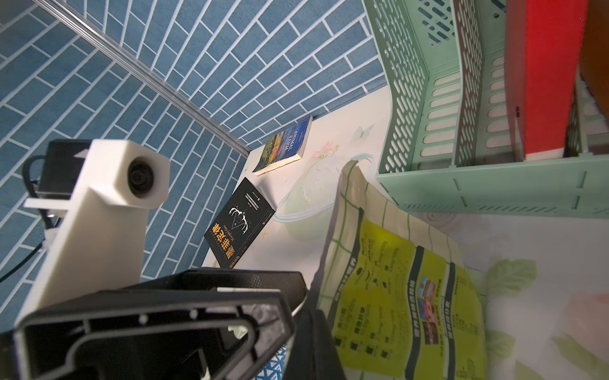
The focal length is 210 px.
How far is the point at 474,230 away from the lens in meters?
0.26

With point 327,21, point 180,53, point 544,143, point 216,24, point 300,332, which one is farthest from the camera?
point 180,53

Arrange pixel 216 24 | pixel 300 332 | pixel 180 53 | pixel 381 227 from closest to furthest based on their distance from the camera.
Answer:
pixel 300 332, pixel 381 227, pixel 216 24, pixel 180 53

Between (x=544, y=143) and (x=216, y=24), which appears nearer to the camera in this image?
(x=544, y=143)

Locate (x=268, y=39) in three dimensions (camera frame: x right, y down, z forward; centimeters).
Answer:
(-9.1, -35.0, 50.8)

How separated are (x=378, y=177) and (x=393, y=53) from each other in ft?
0.57

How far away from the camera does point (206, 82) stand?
0.68 meters

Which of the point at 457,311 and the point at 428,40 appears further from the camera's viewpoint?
the point at 428,40

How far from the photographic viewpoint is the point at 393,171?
1.013ft

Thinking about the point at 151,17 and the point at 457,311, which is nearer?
the point at 457,311

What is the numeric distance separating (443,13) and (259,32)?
1.235ft

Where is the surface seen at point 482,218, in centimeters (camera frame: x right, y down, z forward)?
(21.3, 2.5, 25.9)

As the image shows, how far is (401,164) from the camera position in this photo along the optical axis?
0.33 meters

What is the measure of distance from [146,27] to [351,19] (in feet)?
1.79

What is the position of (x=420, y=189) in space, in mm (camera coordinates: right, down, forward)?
(141, -8, 264)

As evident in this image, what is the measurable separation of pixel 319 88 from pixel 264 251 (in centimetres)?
42.7

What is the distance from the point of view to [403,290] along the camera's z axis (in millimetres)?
134

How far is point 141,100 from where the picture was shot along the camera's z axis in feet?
2.28

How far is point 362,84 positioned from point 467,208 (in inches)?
15.87

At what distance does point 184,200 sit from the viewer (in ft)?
2.46

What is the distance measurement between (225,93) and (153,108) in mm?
255

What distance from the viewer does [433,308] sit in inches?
5.91

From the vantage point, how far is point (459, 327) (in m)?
0.17
